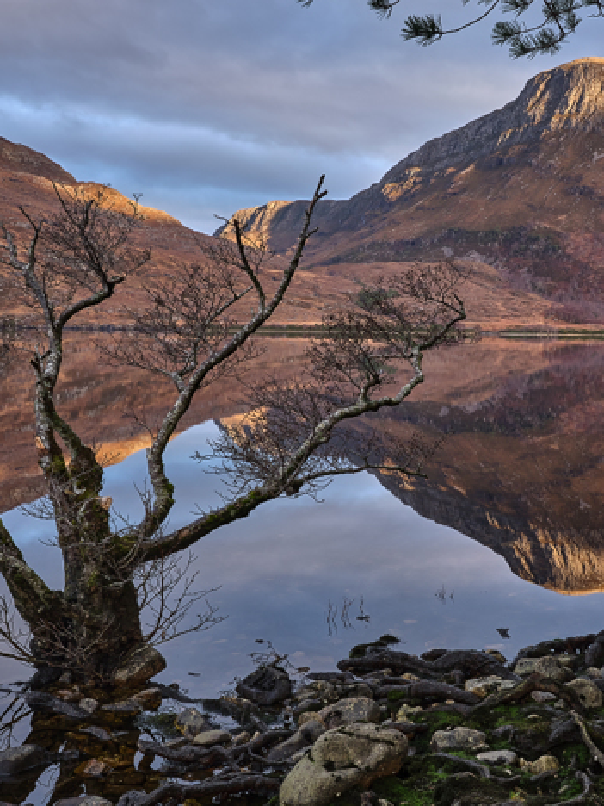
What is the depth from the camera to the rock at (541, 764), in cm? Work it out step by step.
Edges: (519, 766), (558, 762)
Physical span across the line of sight ≈ 37.2 cm
Span in the image = sqrt((558 - 519)^2 + (766 - 762)^2) = 39 px
Focal length ≈ 700 px
Distance from the camera = focal length * physical span / span in the image = 700 * 37.2 / 39 = 667.7 cm
